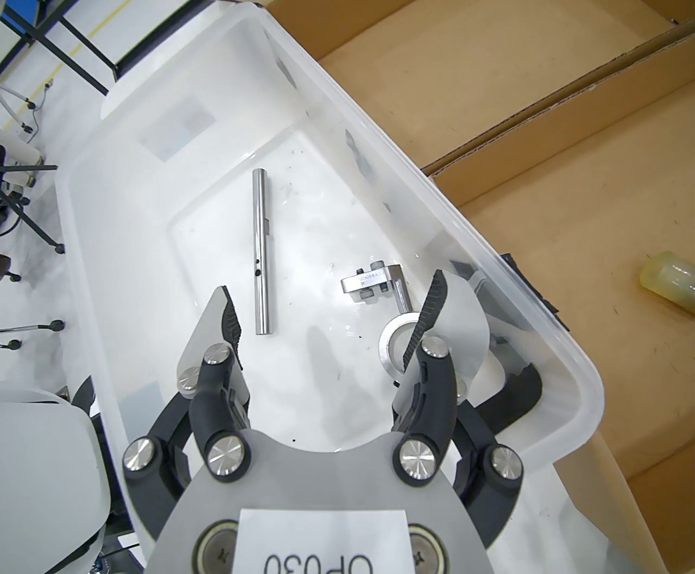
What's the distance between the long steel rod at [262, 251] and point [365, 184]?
4.1 inches

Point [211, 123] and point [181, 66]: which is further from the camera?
Point [211, 123]

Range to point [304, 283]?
8.5 inches

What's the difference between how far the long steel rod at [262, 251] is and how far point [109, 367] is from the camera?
2.8 inches

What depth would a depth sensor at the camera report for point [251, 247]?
9.5 inches

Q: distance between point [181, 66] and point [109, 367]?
8.2 inches

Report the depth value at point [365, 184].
8.0 inches

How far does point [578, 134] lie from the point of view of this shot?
6.4 inches

